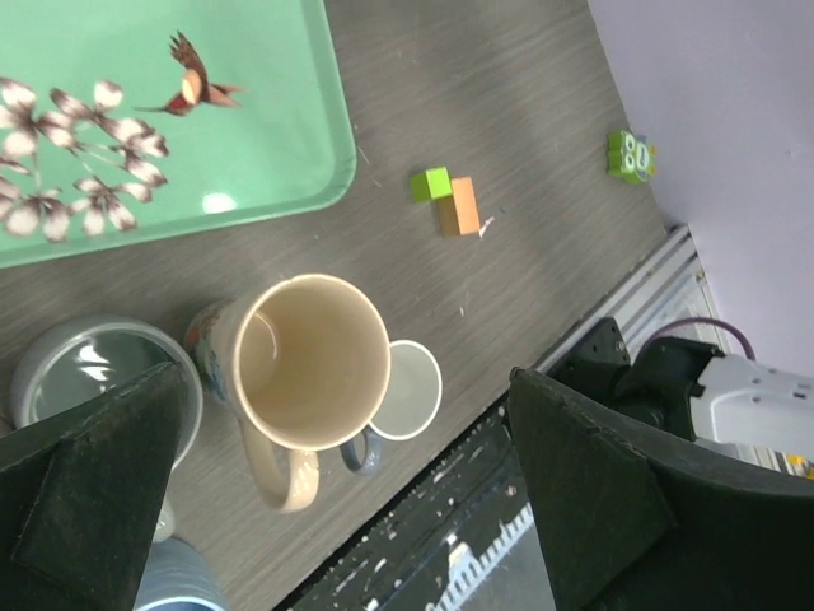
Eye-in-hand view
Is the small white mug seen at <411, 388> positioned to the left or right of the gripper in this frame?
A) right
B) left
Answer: A
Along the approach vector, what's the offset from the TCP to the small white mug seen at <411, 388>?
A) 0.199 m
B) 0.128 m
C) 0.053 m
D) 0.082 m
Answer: B
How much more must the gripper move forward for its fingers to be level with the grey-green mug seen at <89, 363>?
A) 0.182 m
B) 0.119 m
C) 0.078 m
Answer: B
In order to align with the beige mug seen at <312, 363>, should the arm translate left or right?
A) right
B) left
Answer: B
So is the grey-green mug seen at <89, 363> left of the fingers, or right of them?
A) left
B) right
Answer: A
